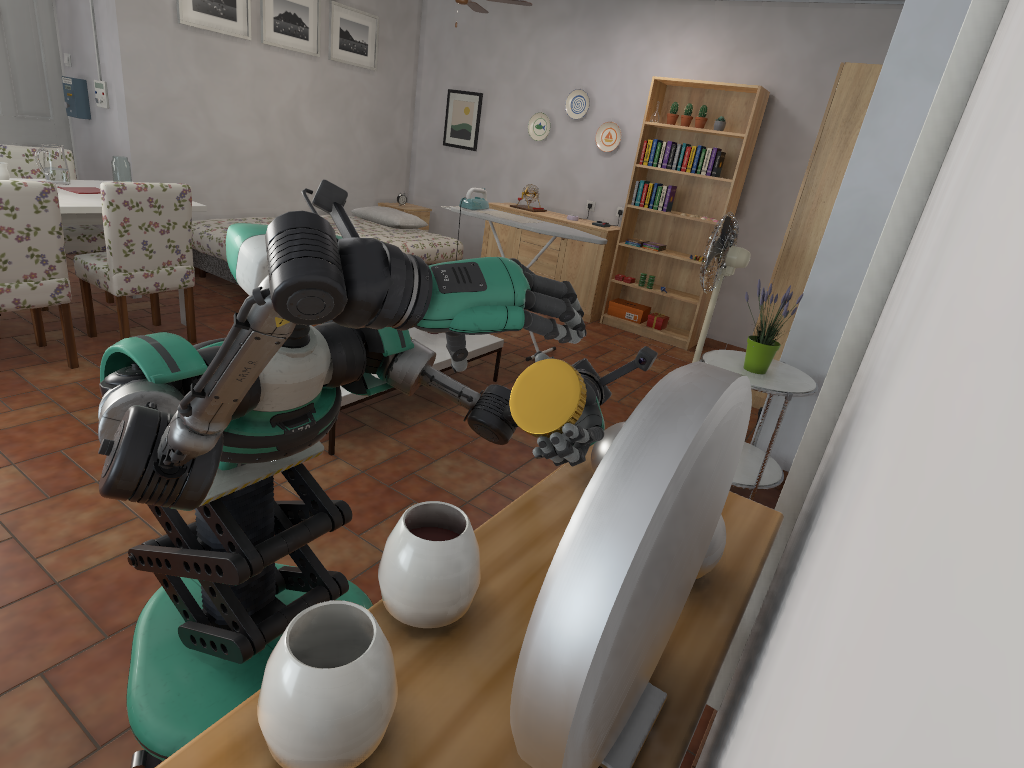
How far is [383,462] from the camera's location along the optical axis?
2.548m

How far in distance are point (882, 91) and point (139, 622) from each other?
3.036 m

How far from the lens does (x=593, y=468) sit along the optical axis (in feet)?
2.990

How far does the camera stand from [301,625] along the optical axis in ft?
1.611

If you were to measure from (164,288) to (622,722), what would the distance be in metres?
3.410

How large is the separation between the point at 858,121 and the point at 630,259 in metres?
2.174

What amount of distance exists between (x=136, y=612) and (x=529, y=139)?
490.2 cm

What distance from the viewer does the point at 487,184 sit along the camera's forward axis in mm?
5763

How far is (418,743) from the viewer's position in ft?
1.677

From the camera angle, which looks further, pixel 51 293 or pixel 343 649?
pixel 51 293

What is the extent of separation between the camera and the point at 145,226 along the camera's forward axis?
2.972 m

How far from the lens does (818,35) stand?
3995 mm

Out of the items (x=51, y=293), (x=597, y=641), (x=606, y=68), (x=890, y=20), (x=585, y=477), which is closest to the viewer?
(x=597, y=641)

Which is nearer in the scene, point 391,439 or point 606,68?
point 391,439

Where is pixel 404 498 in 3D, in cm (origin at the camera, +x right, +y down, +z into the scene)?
(-43.0, 45.8, 232.6)

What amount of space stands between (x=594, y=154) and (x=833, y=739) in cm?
546.0

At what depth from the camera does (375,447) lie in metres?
2.651

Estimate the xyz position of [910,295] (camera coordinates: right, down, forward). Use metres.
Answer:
(0.197, -0.044, 0.287)

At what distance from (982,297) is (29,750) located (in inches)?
72.12

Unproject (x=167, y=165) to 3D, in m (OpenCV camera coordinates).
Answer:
(-2.523, -1.600, 4.255)

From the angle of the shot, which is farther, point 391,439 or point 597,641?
point 391,439

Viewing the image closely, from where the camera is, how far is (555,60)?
5066 mm

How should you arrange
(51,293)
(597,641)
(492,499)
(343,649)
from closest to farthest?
1. (597,641)
2. (343,649)
3. (492,499)
4. (51,293)
